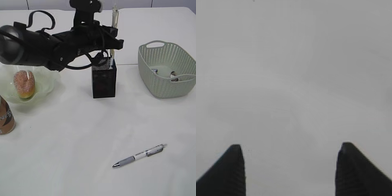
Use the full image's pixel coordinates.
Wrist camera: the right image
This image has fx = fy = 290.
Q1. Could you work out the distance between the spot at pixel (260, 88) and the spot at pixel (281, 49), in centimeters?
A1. roughly 4.6 centimeters

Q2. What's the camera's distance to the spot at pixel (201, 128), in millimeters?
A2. It's 317 millimeters away.

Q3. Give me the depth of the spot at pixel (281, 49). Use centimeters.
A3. The spot at pixel (281, 49) sits about 28.2 centimeters away.

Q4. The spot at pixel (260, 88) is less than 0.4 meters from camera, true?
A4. Yes

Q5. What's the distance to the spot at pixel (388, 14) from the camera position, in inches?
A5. Close to 10.2 inches.

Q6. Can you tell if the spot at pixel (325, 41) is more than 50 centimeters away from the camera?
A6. No

